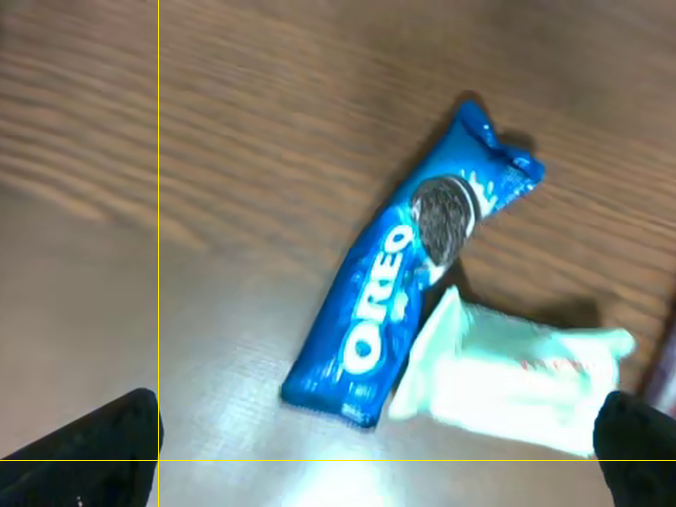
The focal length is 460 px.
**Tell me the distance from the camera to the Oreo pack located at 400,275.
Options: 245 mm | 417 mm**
245 mm

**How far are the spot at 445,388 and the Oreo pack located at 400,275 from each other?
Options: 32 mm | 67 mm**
67 mm

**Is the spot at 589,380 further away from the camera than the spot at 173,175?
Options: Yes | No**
No

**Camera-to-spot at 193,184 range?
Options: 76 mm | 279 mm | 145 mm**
279 mm

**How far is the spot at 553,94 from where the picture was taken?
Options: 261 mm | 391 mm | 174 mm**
261 mm

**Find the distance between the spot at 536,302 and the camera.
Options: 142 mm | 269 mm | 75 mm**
269 mm

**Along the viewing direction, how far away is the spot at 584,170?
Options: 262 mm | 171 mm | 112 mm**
262 mm

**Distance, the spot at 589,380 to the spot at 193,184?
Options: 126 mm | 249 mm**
249 mm

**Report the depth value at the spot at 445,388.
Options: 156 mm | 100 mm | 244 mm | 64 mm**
244 mm

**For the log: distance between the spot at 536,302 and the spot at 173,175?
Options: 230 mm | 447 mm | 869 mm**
230 mm

